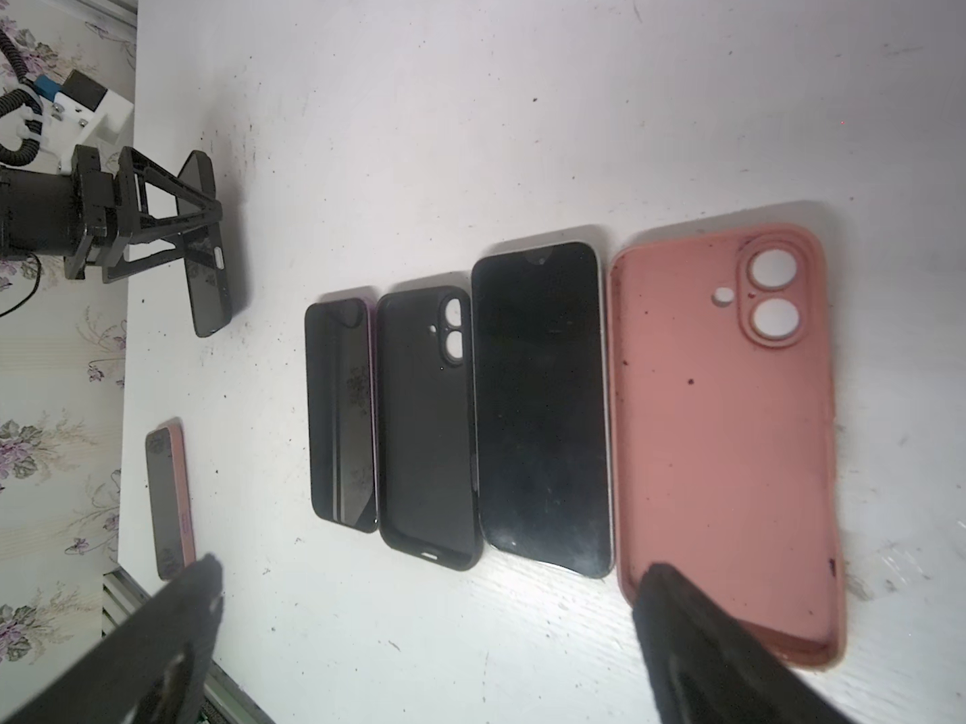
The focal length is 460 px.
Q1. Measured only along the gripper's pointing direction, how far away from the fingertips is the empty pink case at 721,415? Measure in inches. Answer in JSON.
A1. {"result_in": 3}

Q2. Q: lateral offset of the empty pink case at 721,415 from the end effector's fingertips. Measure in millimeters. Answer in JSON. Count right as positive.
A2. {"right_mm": 122}

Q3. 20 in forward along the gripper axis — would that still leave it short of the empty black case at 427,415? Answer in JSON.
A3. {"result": false}

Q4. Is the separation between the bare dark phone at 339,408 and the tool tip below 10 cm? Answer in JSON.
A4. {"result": false}

